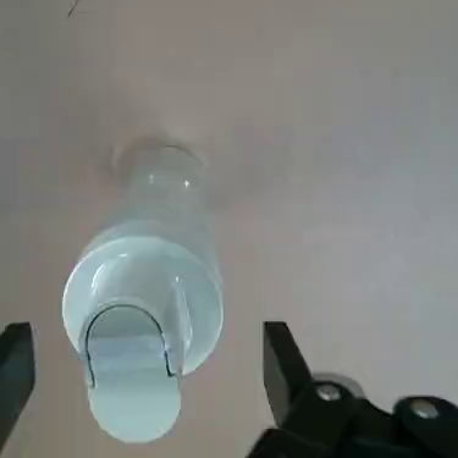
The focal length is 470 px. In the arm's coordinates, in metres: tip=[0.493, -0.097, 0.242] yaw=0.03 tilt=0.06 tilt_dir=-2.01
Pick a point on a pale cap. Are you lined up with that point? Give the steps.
Pale cap: at (137, 354)
Going straight down, the gripper lands at: (151, 332)
Gap right in the picture ≈ -0.003 m
Gap up in the picture ≈ 0.001 m
Picture right, in the arm's axes = (cos(yaw), sin(yaw)) = (cos(0.03), sin(0.03)) = (1.000, 0.030)
Picture up, in the arm's axes = (-sin(yaw), cos(yaw)) = (-0.030, 1.000)
Move = gap right × picture right + gap up × picture up = -0.003 × (1.000, 0.030) + 0.001 × (-0.030, 1.000) = (-0.003, 0.001) m
Target = tip + move = (0.493, -0.097) + (-0.003, 0.001) = (0.490, -0.096) m
Distance to move = √((-0.003)² + 0.001²) = 0.003 m
Lined up (within 0.02 m)? 0.003 < 0.02, so yes
